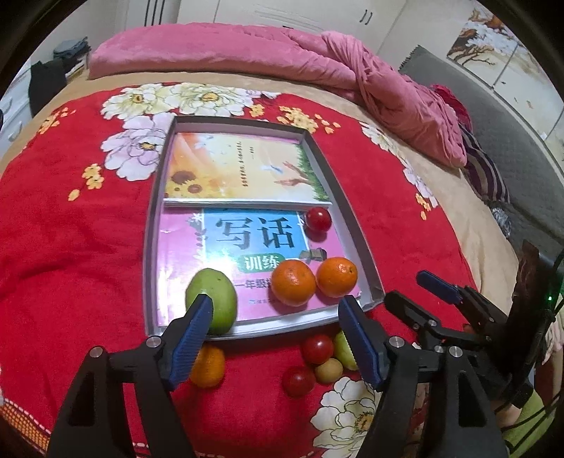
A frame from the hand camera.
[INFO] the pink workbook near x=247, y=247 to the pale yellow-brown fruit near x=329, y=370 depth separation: 5 cm
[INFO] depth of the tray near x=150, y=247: 17 cm
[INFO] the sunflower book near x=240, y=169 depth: 27 cm
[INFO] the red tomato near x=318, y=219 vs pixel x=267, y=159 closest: the red tomato near x=318, y=219
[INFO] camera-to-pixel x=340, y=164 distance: 35 cm
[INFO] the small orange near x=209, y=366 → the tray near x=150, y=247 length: 11 cm
